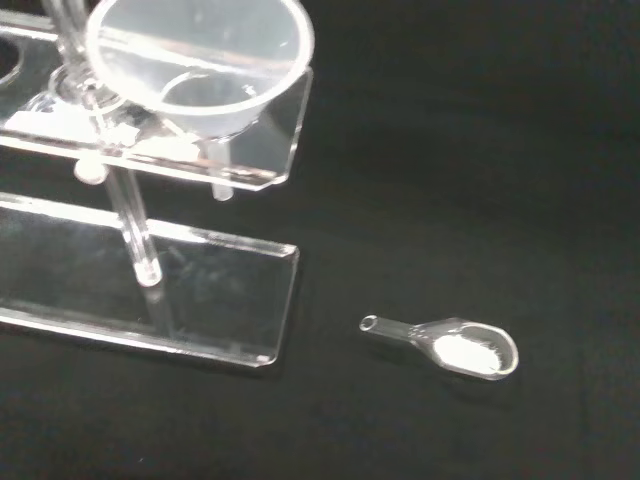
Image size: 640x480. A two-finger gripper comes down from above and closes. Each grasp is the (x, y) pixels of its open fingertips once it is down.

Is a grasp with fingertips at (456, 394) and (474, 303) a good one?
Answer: Yes

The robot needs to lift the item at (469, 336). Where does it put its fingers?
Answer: [[458, 387], [468, 309]]

